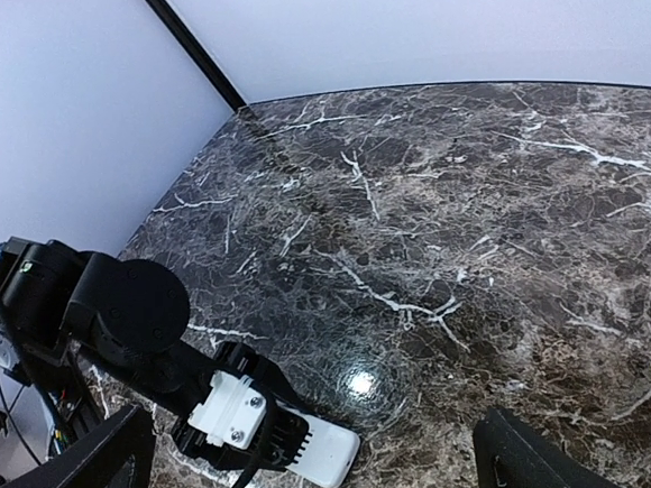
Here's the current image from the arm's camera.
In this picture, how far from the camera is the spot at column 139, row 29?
75.2 cm

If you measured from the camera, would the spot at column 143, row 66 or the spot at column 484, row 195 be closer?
The spot at column 484, row 195

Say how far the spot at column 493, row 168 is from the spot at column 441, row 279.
15.2 cm

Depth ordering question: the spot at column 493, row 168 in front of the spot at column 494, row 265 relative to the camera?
No

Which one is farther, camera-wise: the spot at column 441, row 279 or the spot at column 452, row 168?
The spot at column 452, row 168

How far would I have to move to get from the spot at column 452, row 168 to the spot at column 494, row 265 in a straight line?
14.9 cm

